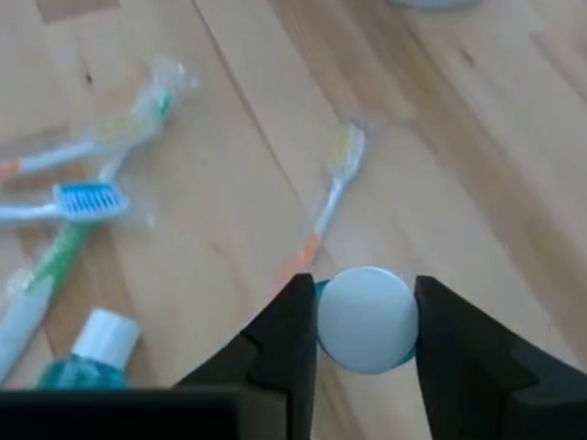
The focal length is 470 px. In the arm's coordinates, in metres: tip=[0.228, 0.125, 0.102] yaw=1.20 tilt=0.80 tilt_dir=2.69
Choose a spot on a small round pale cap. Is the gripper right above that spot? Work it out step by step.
Small round pale cap: at (367, 320)
Where the gripper would land: (366, 294)
Offset right in the picture ≈ -0.003 m
Offset up in the picture ≈ -0.010 m
Picture right, in the arm's axes = (cos(yaw), sin(yaw)) = (cos(1.20), sin(1.20)) = (0.362, 0.932)
Picture up, in the arm's axes = (-sin(yaw), cos(yaw)) = (-0.932, 0.362)
Move = offset right × picture right + offset up × picture up = -0.003 × (0.362, 0.932) + (-0.010) × (-0.932, 0.362) = (0.008, -0.006) m
Target = tip + move = (0.228, 0.125) + (0.008, -0.006) = (0.236, 0.119) m
Length of the move = √(0.008² + (-0.006)²) = 0.010 m
Lined up (within 0.02 m)? 0.010 < 0.02, so yes
